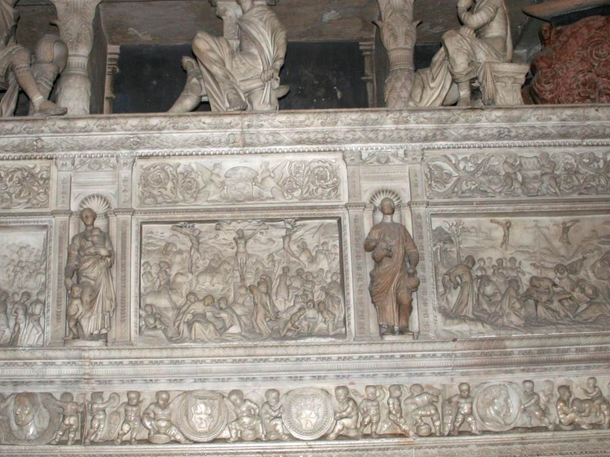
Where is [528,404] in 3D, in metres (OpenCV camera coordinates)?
(1.86, 1.47, 7.65)

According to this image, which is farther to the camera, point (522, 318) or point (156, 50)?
point (156, 50)

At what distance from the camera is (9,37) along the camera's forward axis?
8.94 metres

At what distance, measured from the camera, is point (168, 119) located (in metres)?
8.14

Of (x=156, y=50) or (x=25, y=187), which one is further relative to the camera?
(x=156, y=50)

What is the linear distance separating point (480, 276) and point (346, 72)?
3381 millimetres

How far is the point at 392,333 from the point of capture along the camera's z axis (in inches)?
306

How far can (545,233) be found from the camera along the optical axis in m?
8.27

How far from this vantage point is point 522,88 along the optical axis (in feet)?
30.6

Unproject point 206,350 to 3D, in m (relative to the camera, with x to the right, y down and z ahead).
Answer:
(-0.83, 1.03, 7.57)

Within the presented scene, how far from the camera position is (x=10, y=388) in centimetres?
751

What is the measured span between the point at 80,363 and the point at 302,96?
4.23 meters

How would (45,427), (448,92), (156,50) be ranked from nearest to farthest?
(45,427)
(448,92)
(156,50)

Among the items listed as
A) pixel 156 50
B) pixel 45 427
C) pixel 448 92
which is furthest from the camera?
pixel 156 50

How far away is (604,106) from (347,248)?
8.92 ft

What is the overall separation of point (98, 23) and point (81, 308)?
11.9 ft

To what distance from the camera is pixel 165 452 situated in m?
7.38

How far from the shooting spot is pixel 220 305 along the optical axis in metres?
7.93

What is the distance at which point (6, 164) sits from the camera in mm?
8148

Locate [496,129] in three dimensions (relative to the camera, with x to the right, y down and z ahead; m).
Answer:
(1.76, -0.92, 8.29)

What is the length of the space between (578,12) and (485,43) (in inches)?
51.4

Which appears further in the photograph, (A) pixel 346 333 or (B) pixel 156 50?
(B) pixel 156 50

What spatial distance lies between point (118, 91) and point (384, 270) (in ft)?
13.8
